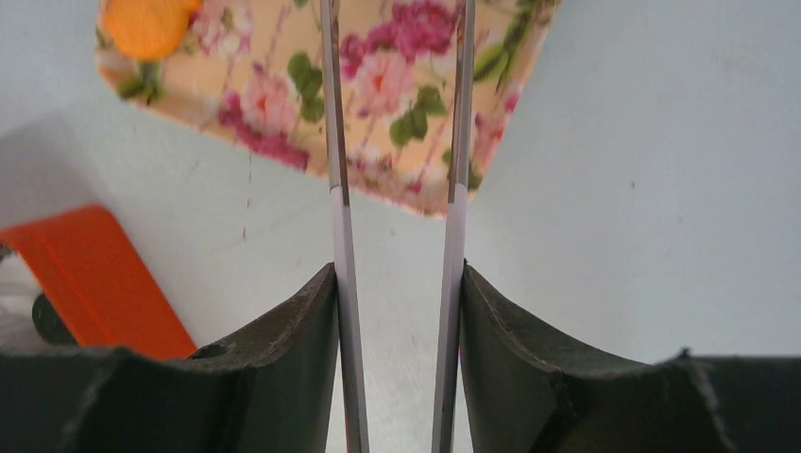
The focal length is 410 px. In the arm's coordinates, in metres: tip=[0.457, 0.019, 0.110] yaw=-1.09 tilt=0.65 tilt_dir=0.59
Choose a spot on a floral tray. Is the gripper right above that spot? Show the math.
Floral tray: pixel (234, 84)
Spot straight below the gripper: (412, 216)
Offset right in the image ≈ -0.097 m
Offset up in the image ≈ 0.073 m
Image right, in the arm's axes = (cos(yaw), sin(yaw)) = (cos(-1.09), sin(-1.09)) = (0.462, -0.887)
Image up, in the arm's axes = (-sin(yaw), cos(yaw)) = (0.887, 0.462)
Move = offset right · image right + offset up · image up = -0.097 · (0.462, -0.887) + 0.073 · (0.887, 0.462) = (0.020, 0.120) m
Goal = tip + move = (0.457, 0.019) + (0.020, 0.120) = (0.477, 0.139) m
Length of the move = √(0.020² + 0.120²) = 0.122 m
Lined up (within 0.02 m)? 0.122 ≥ 0.02, so no
